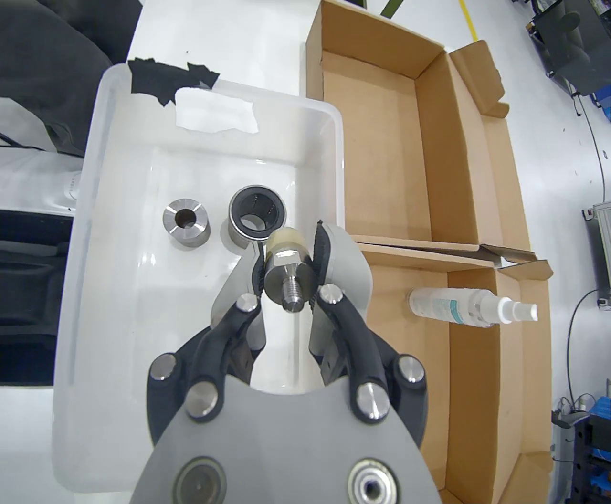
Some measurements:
farther object (the bolt at column 284, row 275 | the white label at column 215, row 111) = The white label.
depth reading for the spot at pixel column 234, row 403 = 5.7 cm.
the steel bushing at column 185, row 222 distance from lens = 21.6 cm.
closer to viewer the black bearing at column 256, row 214 vs the spot at pixel column 473, row 275 = The black bearing at column 256, row 214.
straight-line distance the white label at column 215, row 111 to the spot at pixel column 473, row 275 = 37.2 cm.
estimated depth of the spot at pixel column 213, row 383 = 6.0 cm.
the spot at pixel column 352, row 378 range from camera = 6.3 cm.
the spot at pixel column 122, row 338 camera depth = 21.7 cm.
